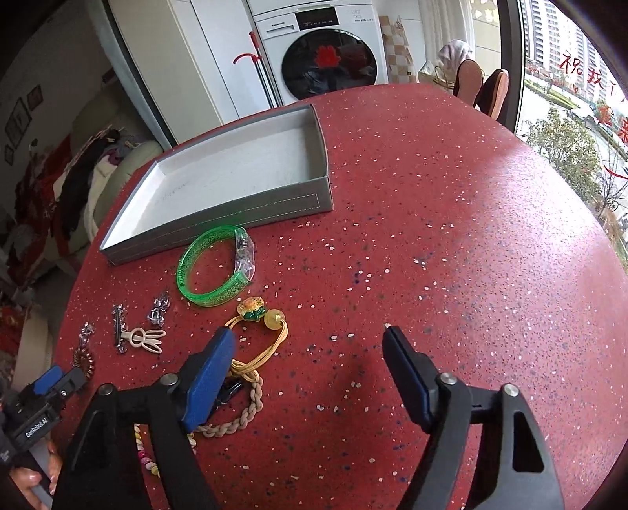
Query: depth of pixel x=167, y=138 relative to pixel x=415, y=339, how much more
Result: about 791 mm
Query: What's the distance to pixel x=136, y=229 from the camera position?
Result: about 281 mm
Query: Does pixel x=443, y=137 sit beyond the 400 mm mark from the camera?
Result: no
